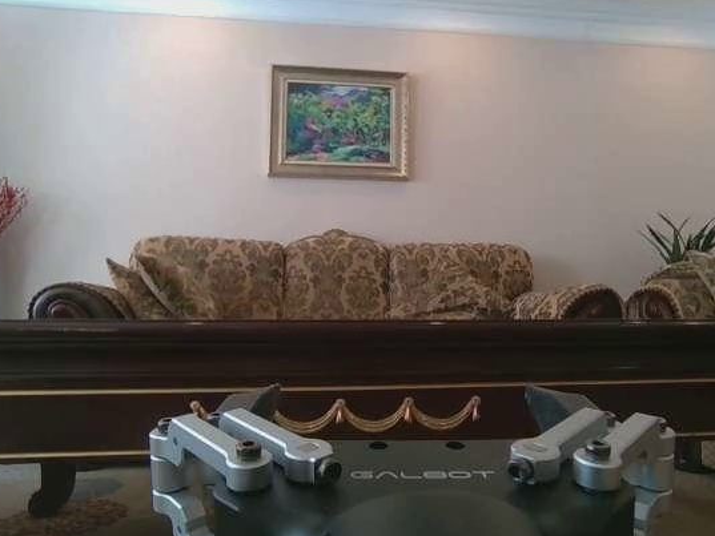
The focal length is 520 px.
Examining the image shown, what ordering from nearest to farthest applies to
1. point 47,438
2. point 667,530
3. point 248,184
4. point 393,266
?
point 47,438 < point 667,530 < point 393,266 < point 248,184

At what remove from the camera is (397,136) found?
298.3cm

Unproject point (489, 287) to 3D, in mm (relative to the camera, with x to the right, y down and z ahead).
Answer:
(653, 100, 2555)

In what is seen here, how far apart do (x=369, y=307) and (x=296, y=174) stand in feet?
2.967

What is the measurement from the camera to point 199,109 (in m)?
2.930

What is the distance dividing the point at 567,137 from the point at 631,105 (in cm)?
48.8

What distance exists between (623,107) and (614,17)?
1.866ft

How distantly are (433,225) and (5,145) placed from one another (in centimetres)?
233.3

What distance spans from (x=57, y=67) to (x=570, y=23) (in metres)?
2.988

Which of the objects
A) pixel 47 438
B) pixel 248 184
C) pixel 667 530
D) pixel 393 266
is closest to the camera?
pixel 47 438

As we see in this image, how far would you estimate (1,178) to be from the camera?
9.163ft

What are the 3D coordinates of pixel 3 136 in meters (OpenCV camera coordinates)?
(-1.879, -0.701, 2.822)

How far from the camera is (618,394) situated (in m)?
0.830

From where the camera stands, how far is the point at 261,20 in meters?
3.027

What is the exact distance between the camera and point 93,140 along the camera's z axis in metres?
2.860

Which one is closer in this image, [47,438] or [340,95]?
[47,438]

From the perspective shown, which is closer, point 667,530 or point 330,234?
point 667,530

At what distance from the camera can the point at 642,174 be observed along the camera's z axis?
3.089 m

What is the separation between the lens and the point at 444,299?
2.409 meters

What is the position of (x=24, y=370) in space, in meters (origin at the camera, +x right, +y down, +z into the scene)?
(-0.483, 0.149, 0.766)

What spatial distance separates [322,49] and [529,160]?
1.367 meters

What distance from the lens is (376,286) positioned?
2581 millimetres

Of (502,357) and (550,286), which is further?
(550,286)
